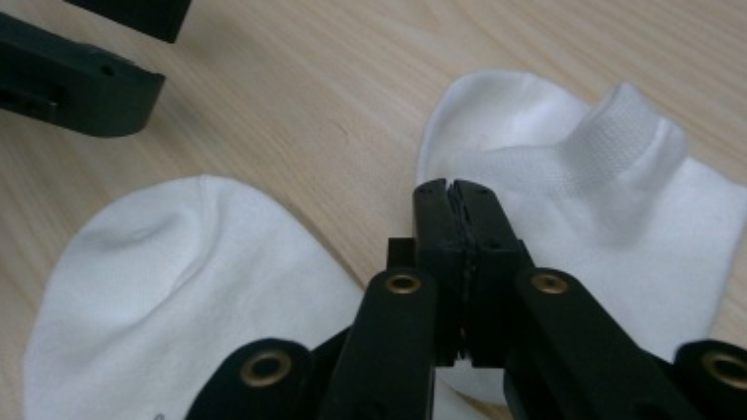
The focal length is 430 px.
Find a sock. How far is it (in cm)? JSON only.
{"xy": [627, 212], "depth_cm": 10.2}
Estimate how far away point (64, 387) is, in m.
0.109
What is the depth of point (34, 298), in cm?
12.7
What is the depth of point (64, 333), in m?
0.119
